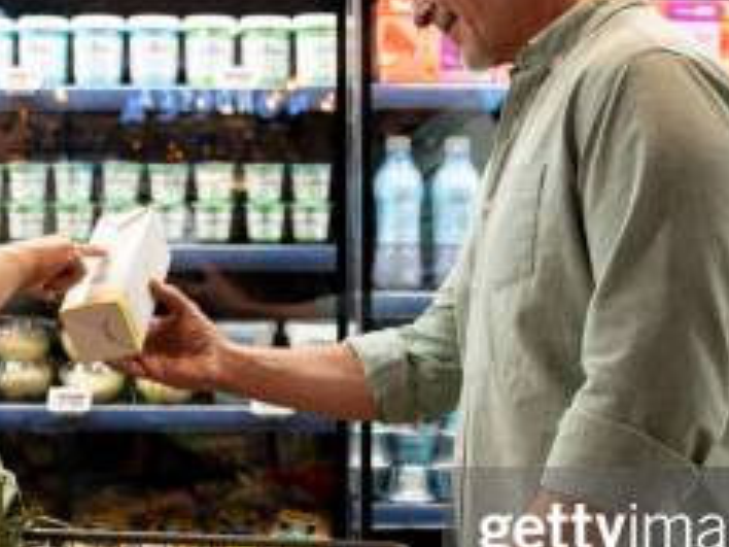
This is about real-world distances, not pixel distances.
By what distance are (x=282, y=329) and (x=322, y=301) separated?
0.35 feet

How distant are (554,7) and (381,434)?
6.74ft

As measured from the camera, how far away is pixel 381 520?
361 centimetres

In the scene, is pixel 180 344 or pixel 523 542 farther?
pixel 180 344

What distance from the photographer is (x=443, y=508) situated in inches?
141

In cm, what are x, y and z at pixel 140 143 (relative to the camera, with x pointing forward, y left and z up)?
(373, 49, 28)

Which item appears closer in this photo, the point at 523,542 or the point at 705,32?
the point at 523,542

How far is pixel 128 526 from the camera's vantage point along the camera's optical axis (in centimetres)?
360

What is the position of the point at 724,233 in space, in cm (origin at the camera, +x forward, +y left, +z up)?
(149, -31, 3)

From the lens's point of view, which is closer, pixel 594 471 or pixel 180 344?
pixel 594 471

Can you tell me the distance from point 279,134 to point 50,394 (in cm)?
76

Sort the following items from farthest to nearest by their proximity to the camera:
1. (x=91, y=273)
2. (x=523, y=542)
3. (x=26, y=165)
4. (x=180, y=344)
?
(x=26, y=165) → (x=180, y=344) → (x=91, y=273) → (x=523, y=542)

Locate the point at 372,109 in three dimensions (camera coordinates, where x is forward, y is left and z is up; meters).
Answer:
(3.51, -0.01, 0.33)

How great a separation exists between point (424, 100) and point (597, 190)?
211 centimetres

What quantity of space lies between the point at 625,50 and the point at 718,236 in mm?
197

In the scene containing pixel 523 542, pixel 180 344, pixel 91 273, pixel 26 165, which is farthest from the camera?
pixel 26 165

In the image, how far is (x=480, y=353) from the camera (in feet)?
5.59

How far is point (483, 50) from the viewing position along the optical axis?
1735 millimetres

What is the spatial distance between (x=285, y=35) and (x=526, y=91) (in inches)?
78.0

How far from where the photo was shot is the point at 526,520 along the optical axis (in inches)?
57.5

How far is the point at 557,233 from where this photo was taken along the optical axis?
1592mm

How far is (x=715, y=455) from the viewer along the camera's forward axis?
1609 mm

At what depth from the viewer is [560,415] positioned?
1.60 m
